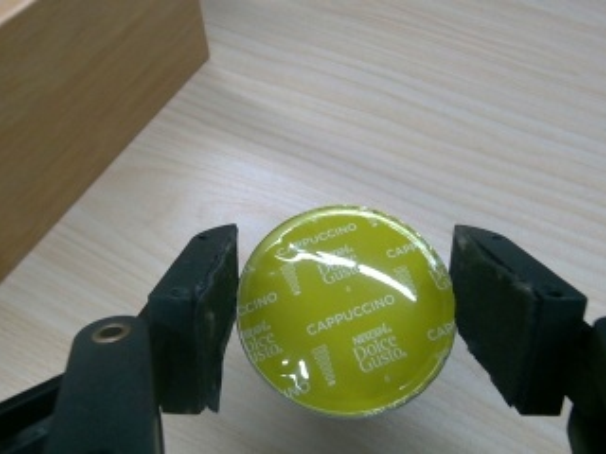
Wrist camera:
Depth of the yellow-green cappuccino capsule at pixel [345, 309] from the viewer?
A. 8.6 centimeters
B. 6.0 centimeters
A. 8.6 centimeters

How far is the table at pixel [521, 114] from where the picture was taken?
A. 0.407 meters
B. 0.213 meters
B. 0.213 meters

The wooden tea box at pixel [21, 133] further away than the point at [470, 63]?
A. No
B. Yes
A. No

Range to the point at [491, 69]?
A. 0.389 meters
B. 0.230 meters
B. 0.230 meters

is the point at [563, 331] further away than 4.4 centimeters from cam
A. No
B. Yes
B. Yes

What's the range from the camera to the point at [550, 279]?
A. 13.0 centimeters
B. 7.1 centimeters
B. 7.1 centimeters

